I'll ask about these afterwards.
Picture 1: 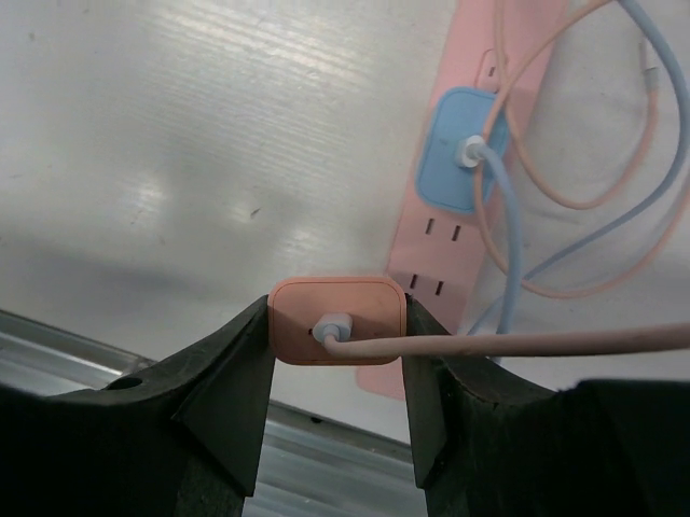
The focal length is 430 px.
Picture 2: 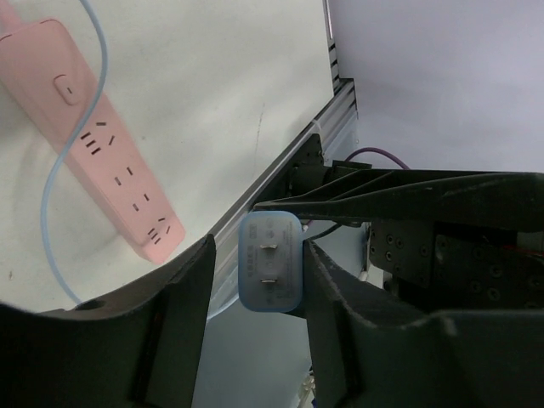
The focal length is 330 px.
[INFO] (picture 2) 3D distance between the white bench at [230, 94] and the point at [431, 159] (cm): 50.7
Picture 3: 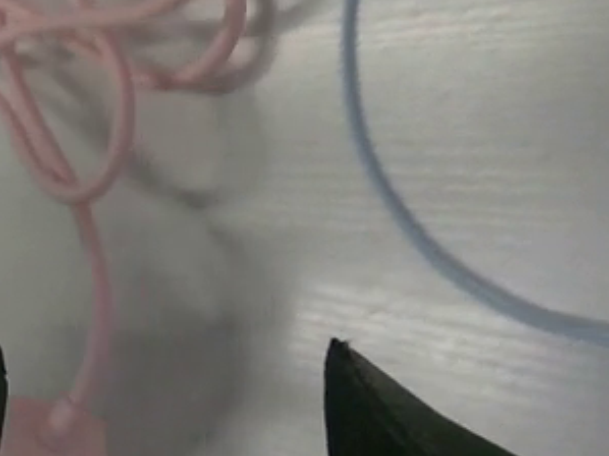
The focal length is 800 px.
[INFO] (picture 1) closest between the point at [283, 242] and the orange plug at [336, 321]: orange plug at [336, 321]
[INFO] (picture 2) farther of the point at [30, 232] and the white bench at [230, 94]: white bench at [230, 94]
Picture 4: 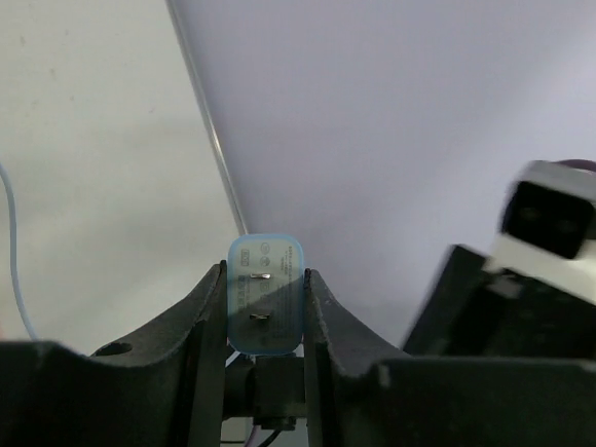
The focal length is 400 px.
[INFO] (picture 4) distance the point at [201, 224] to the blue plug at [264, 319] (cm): 47.6
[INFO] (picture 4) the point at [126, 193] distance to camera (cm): 46.4
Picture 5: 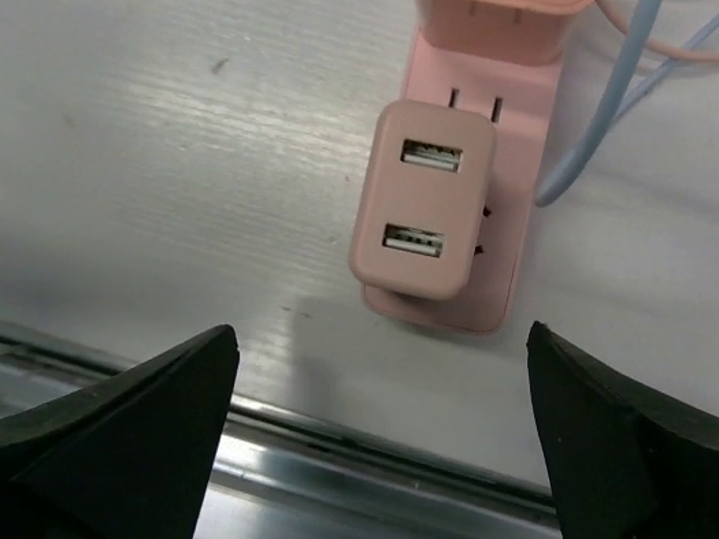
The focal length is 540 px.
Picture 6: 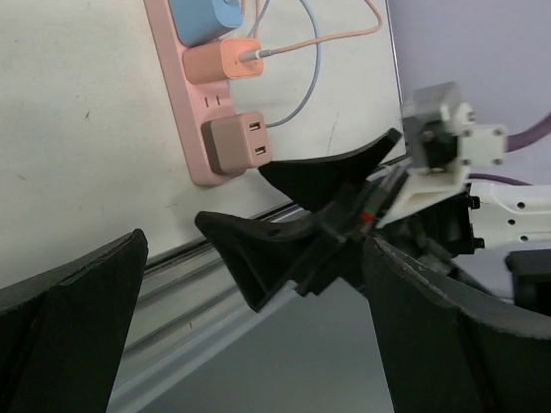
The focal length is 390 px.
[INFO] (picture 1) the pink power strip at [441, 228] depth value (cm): 19.8
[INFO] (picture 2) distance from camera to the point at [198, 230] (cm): 38.1
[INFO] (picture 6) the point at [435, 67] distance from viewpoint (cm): 68.9
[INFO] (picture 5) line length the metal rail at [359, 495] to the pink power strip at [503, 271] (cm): 9.2
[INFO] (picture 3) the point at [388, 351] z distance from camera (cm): 26.5
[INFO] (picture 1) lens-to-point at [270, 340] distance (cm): 13.0
